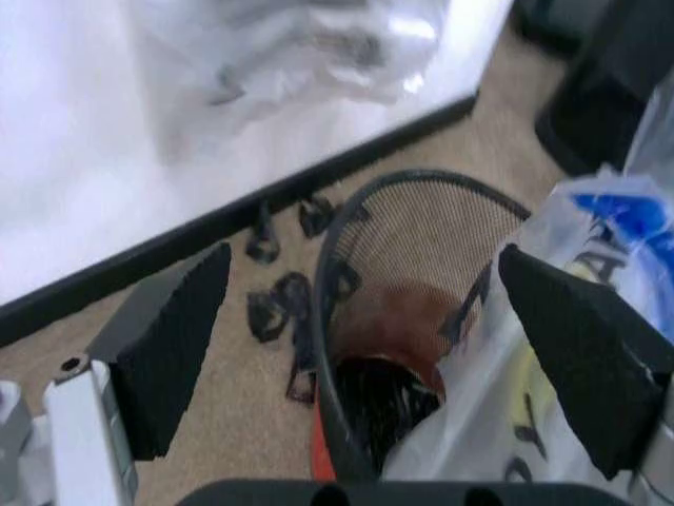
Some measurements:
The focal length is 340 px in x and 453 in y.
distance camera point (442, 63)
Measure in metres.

0.628

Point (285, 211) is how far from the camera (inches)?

23.2

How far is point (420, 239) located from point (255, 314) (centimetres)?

26.4

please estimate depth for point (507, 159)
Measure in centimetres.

76.4

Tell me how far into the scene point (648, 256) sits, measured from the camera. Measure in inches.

9.2

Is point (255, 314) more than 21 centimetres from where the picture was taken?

yes

